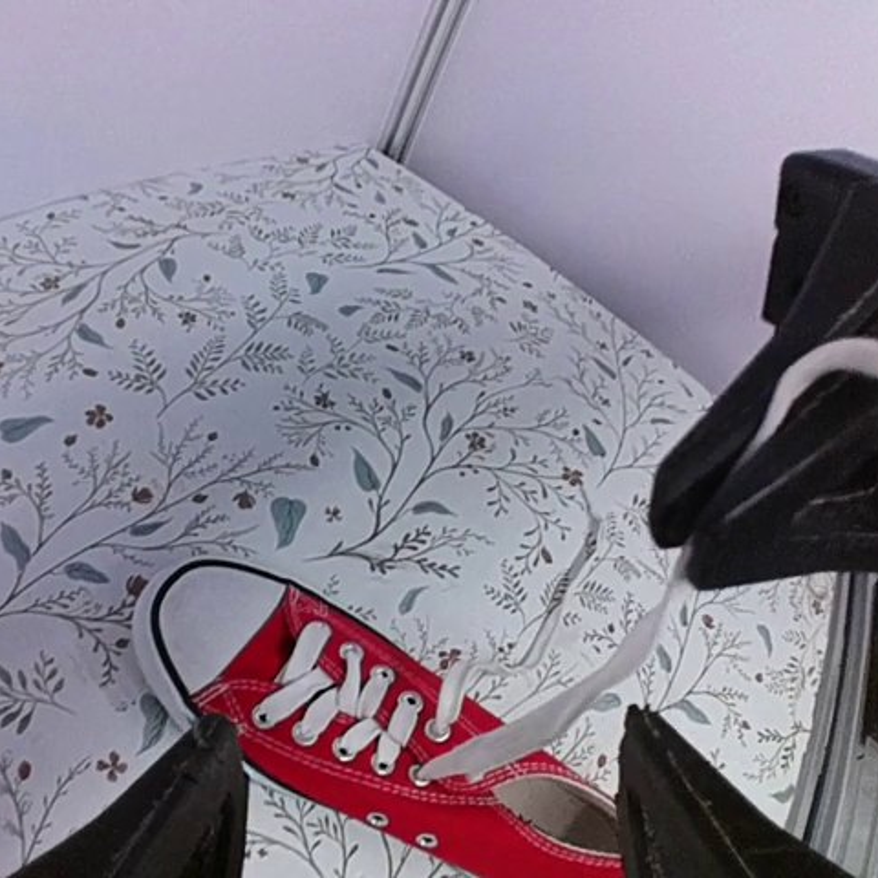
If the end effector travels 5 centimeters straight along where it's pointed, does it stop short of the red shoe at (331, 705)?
yes

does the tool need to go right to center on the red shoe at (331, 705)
no

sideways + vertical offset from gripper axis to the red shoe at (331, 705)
left by 3.8 centimeters / down by 10.4 centimeters

